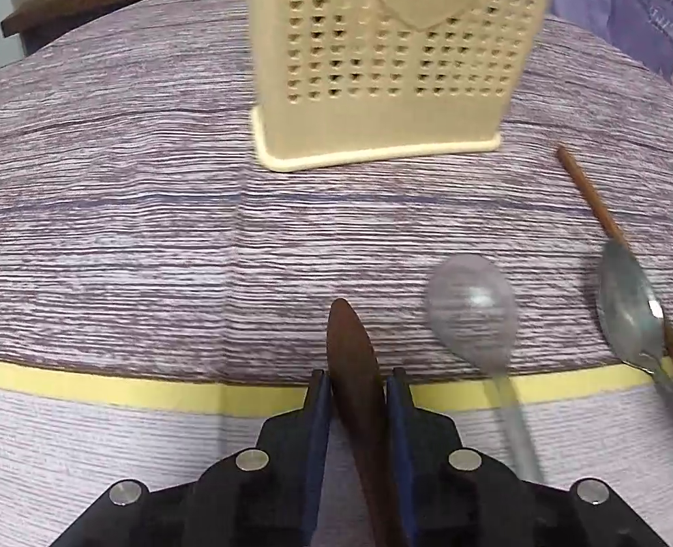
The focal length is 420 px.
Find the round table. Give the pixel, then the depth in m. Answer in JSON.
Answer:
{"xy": [85, 241], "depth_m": 0.164}

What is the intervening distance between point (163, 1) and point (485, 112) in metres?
0.405

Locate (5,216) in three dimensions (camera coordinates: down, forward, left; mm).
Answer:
(-31, 172, 179)

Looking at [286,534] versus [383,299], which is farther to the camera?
[383,299]

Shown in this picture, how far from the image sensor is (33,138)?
0.213 metres

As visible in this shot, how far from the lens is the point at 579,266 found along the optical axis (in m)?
0.168

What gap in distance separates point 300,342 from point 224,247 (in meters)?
0.053

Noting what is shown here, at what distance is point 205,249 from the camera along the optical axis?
0.539 feet

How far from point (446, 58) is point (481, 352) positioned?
0.126m

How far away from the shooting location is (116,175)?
0.622 ft

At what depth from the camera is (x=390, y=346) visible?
14.2 centimetres

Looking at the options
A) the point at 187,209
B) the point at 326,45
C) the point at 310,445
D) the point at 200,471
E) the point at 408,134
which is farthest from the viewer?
the point at 408,134

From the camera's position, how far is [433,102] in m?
0.182

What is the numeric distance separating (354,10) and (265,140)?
0.076 meters

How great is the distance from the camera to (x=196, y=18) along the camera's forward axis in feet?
1.081

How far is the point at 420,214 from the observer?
0.592ft

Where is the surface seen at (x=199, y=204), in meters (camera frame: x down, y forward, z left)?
(-0.030, 0.178, 0.061)

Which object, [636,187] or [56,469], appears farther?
[636,187]
